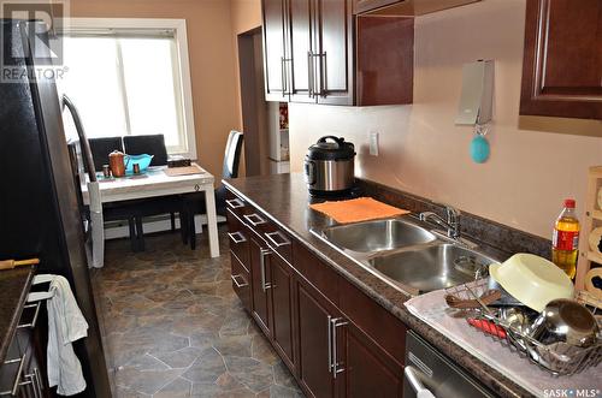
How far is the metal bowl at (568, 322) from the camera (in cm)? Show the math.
Edge pixels: (529, 328), (599, 328)
True span: about 14.9 cm
Span in the image = 599 - 529 = 70 px
Focal length: about 450 px
Distance = focal length * true span / span in the image = 450 * 14.9 / 70 = 95.8 cm
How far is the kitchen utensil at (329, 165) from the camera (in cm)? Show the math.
Edge pixels: (329, 135), (329, 195)
True span: about 32.6 cm
Span in the image = 195 - 135 = 60 px
Distance = focal length * true span / span in the image = 450 * 32.6 / 60 = 244.5 cm
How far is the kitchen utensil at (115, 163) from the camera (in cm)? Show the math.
Edge pixels: (116, 150), (117, 177)
True span: about 24.1 cm
Span in the image = sqrt((117 - 116)^2 + (177 - 150)^2) = 27 px
Distance = focal length * true span / span in the image = 450 * 24.1 / 27 = 401.7 cm
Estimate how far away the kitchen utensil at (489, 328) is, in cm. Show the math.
Edge pixels: (467, 319), (507, 335)
True span: about 10.5 cm
Span in the image = sqrt((507 - 467)^2 + (335 - 319)^2) = 43 px
Distance = focal length * true span / span in the image = 450 * 10.5 / 43 = 109.9 cm
